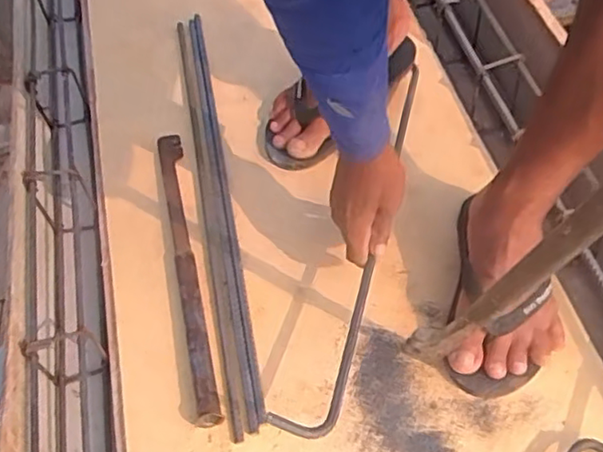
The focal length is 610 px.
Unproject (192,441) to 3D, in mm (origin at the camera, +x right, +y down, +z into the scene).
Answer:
(-112, 218, 586)

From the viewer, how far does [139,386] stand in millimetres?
623

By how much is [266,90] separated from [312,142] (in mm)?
146

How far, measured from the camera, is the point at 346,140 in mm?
594

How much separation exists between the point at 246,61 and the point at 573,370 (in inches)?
24.20

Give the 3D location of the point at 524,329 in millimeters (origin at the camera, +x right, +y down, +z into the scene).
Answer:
(229, 110, 652)

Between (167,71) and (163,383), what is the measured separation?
501mm

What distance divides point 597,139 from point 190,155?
47.4 cm

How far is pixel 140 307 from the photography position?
68.5cm

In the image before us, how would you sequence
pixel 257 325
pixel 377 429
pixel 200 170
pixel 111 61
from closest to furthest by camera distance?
pixel 377 429, pixel 257 325, pixel 200 170, pixel 111 61

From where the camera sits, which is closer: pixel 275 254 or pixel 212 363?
pixel 212 363

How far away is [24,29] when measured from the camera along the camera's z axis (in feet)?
2.894

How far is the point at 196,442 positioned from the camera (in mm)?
586

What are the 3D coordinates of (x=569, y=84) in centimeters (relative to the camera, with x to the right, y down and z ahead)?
(24.3, -12.7, 61.2)

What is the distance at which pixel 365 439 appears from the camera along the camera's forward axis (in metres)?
0.606

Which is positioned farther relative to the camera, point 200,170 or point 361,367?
point 200,170

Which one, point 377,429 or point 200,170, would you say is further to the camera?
point 200,170

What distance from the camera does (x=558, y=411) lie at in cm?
63.6

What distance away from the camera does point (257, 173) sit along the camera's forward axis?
32.17 inches

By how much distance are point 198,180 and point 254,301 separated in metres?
0.197

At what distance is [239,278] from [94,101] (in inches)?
15.00

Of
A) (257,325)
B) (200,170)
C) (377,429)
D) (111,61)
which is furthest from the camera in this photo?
(111,61)

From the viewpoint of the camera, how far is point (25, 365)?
0.572m
